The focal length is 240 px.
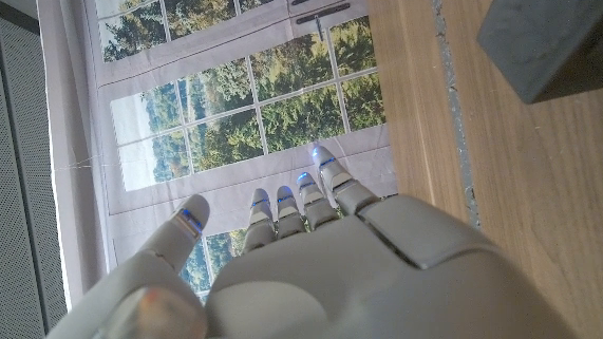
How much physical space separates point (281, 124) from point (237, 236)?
0.895 ft

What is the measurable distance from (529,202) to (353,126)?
37.7 centimetres

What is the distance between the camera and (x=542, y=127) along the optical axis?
19.2 cm

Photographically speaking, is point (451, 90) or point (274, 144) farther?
point (274, 144)

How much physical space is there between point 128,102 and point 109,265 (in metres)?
0.403

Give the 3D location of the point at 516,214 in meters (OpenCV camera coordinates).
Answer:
(0.190, 0.038, 0.227)

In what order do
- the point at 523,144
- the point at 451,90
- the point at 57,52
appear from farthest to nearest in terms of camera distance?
1. the point at 57,52
2. the point at 451,90
3. the point at 523,144

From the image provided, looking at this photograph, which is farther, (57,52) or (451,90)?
(57,52)

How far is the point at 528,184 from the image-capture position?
211mm

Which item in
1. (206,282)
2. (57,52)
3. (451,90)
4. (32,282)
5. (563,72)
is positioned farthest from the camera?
(32,282)

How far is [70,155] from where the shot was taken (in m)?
0.583

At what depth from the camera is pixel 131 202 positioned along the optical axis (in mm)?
587

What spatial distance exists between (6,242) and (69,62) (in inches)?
33.88

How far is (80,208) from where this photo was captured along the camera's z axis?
575 millimetres

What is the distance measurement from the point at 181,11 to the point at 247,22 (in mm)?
189

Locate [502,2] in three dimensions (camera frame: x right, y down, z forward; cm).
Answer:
(10.7, -8.2, 14.1)

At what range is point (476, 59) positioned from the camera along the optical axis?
249 millimetres

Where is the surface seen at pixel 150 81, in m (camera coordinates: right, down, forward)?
(-0.404, -0.215, 0.607)

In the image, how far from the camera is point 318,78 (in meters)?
0.573

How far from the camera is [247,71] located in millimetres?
588

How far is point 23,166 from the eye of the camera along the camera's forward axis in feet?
3.262

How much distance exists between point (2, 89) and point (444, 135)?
5.679ft

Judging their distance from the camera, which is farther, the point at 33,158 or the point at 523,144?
the point at 33,158
